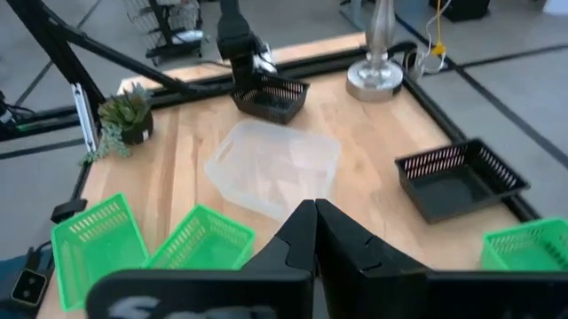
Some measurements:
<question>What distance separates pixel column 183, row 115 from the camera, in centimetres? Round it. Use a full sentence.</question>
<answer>In this image, the depth of pixel column 183, row 115 is roughly 69 cm.</answer>
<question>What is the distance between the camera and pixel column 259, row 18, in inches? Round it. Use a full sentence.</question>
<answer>Pixel column 259, row 18 lies at roughly 114 in from the camera.</answer>
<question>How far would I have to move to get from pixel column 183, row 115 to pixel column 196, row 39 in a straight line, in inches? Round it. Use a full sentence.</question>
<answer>The Euclidean distance from pixel column 183, row 115 to pixel column 196, row 39 measures 80 in.</answer>
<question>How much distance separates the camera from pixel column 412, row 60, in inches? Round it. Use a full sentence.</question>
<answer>Looking through the camera, pixel column 412, row 60 is about 28 in away.</answer>
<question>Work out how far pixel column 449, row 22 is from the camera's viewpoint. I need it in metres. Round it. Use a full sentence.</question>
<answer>Seen from the camera, pixel column 449, row 22 lies at a depth of 2.48 m.</answer>
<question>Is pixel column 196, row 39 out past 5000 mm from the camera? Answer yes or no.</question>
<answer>no</answer>
